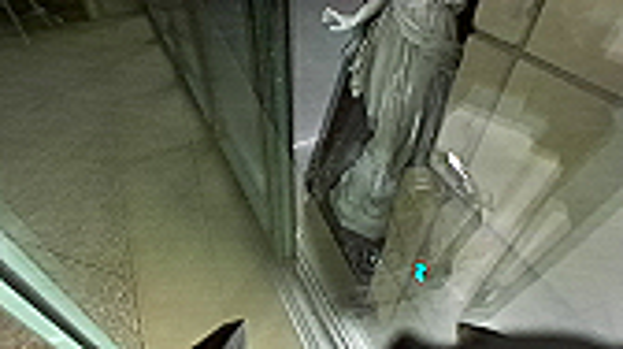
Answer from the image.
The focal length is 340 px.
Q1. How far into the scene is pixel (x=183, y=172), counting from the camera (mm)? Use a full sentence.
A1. The distance from the camera to pixel (x=183, y=172) is 1765 mm.

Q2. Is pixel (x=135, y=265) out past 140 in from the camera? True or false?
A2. false

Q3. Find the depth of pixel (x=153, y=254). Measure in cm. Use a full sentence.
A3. In camera coordinates, pixel (x=153, y=254) has a depth of 144.7 cm.

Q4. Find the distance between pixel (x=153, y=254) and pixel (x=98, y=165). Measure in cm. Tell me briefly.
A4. Straight-line distance, pixel (x=153, y=254) to pixel (x=98, y=165): 73.1 cm.

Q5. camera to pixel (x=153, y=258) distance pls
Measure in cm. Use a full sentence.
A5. Pixel (x=153, y=258) has a depth from the camera of 143.6 cm.

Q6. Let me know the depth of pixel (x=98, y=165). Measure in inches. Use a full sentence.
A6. Pixel (x=98, y=165) has a depth from the camera of 71.9 in.

